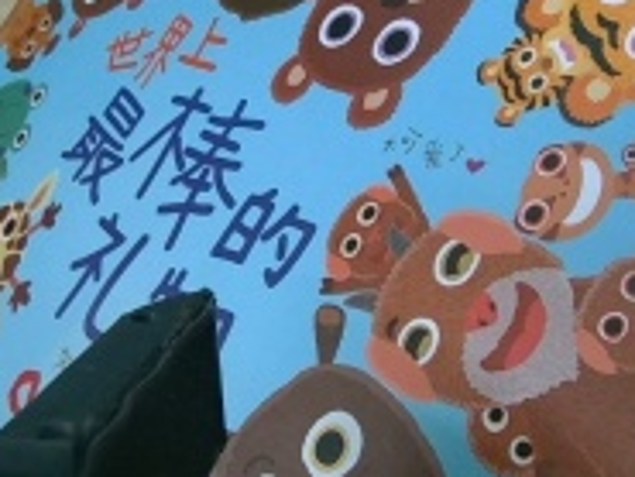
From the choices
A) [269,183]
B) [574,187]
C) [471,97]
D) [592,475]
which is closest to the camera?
[592,475]

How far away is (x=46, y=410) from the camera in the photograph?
7.1 centimetres

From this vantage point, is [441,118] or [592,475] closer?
[592,475]

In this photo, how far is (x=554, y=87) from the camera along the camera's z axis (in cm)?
13.8

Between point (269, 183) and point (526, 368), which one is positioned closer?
point (526, 368)

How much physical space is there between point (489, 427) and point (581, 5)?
83mm

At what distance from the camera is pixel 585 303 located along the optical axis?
116 mm

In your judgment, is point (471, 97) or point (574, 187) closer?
point (574, 187)

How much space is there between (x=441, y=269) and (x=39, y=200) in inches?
5.45

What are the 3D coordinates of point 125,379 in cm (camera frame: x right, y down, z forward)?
(-1.9, 1.4, 7.6)

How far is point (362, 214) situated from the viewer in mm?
153

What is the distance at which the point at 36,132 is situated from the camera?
0.811 feet

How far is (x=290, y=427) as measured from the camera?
0.142 metres

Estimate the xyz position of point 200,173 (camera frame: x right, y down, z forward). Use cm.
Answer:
(-2.8, -1.6, 19.0)

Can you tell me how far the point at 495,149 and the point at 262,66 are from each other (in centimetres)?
7.6

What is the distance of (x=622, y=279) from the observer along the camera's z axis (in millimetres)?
114

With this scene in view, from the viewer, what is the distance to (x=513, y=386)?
11.8 cm

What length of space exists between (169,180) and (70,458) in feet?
0.447

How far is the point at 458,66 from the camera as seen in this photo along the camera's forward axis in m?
0.154

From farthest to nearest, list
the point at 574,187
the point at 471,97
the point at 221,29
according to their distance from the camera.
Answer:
the point at 221,29 → the point at 471,97 → the point at 574,187

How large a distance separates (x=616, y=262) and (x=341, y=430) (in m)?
0.057

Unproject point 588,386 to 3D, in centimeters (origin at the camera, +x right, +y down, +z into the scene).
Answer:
(4.2, 2.3, 11.0)

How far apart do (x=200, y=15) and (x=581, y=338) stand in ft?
0.493
